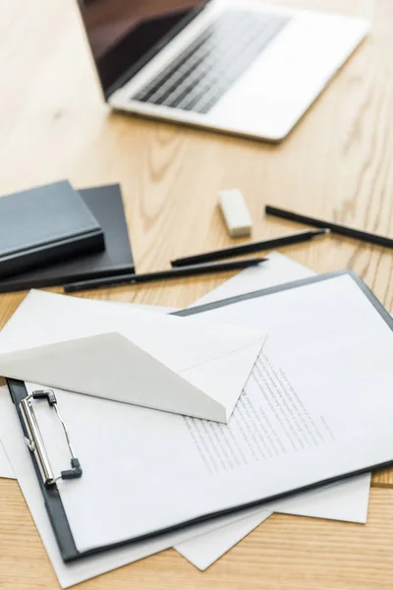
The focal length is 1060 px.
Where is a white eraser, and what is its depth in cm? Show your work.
Pixel: (235, 213)
Edges: (228, 191), (243, 235)
Span in the image = √((243 − 228)² + (235 − 191)²) = 46 px
True span ≈ 4.1 cm
Distance = focal length × true span / span in the image = 1060 × 4.1 / 46 = 94.5 cm
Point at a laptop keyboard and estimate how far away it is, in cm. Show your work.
Pixel: (213, 61)
Edges: (148, 102), (282, 16)
Span in the image = √((282 − 148)² + (102 − 16)²) = 159 px
True span ≈ 16.9 cm
Distance = focal length × true span / span in the image = 1060 × 16.9 / 159 = 112.7 cm
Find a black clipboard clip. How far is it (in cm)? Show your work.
Pixel: (38, 440)
Edges: (30, 393), (60, 478)
Span in the image = √((60 − 30)² + (478 − 393)²) = 90 px
True span ≈ 6.4 cm
Distance = focal length × true span / span in the image = 1060 × 6.4 / 90 = 75.4 cm
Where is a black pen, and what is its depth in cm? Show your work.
Pixel: (162, 275)
Edges: (64, 289), (264, 260)
Span in the image = √((264 − 64)² + (289 − 260)²) = 202 px
True span ≈ 17.2 cm
Distance = focal length × true span / span in the image = 1060 × 17.2 / 202 = 90.3 cm
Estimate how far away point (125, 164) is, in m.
1.03
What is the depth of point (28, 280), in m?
0.90
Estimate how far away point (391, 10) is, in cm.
122.4
